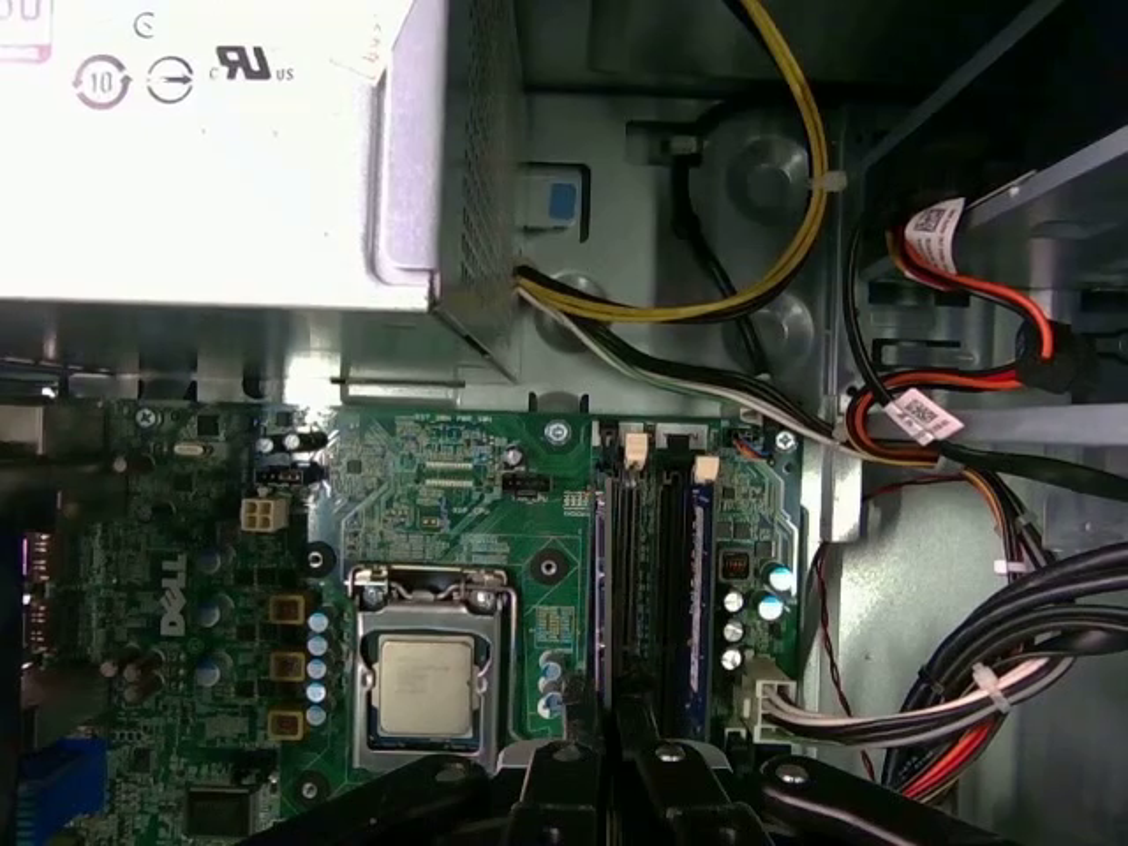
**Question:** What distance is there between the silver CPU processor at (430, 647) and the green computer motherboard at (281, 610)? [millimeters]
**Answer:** 49mm

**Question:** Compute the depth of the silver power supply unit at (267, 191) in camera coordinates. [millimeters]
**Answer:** 82mm

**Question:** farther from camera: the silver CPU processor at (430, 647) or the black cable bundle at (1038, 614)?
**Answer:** the silver CPU processor

